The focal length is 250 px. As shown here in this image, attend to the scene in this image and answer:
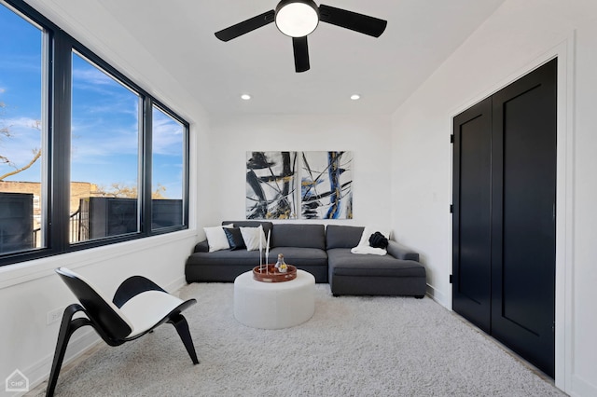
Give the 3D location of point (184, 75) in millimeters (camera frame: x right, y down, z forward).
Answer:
(-1440, -1558, 3203)

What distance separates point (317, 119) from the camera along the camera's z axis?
4.64 m

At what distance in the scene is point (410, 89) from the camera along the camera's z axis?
3605 mm

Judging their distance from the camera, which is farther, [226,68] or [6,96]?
[226,68]

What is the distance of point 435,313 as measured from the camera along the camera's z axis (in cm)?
273

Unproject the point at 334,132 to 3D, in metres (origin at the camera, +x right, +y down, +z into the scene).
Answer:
(0.66, -1.20, 4.64)

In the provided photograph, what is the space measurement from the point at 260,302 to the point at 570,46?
9.52 ft

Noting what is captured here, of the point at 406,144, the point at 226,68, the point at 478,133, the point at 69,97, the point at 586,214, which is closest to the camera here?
the point at 586,214

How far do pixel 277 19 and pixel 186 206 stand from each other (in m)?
3.19

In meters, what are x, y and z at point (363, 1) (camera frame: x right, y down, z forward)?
(0.51, -1.56, 2.00)

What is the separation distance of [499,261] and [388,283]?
4.14 ft

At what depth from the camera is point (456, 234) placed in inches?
108

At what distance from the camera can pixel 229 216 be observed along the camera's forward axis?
467 cm

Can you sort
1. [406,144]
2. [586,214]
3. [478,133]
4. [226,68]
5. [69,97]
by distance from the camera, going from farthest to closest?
1. [406,144]
2. [226,68]
3. [478,133]
4. [69,97]
5. [586,214]

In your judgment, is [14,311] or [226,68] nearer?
[14,311]

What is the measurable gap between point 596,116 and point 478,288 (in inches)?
65.3

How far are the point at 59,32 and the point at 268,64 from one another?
1800 millimetres

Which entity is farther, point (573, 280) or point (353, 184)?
point (353, 184)

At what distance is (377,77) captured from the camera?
3260 mm

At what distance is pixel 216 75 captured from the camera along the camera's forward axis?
322cm

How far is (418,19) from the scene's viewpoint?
2.20 m

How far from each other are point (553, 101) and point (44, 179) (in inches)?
139

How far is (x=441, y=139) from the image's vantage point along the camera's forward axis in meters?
3.01
